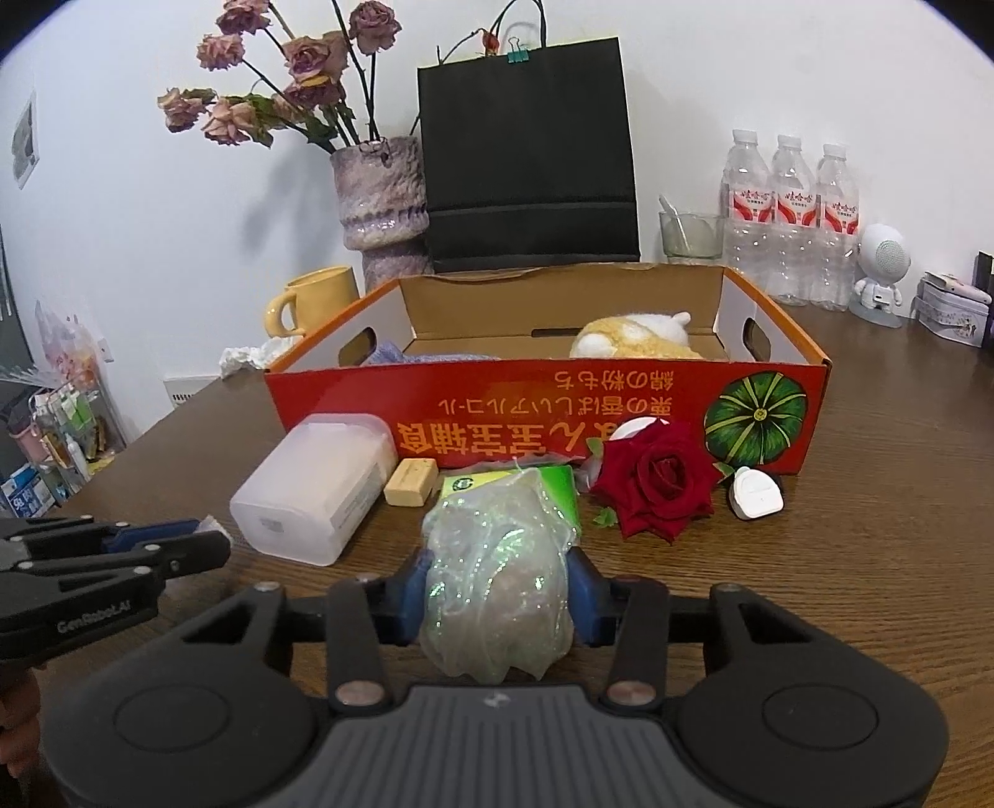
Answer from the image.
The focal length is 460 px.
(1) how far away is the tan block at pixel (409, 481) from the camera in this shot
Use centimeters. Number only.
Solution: 25.1
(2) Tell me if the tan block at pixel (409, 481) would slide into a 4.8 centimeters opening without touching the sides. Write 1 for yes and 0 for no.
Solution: 1
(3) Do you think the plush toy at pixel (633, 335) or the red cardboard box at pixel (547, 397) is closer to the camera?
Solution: red cardboard box
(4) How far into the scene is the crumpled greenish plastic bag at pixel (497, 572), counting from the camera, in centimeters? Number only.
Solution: 11.5
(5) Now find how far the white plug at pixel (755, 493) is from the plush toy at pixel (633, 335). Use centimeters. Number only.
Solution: 12.4
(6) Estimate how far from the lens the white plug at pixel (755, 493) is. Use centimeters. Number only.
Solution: 20.6
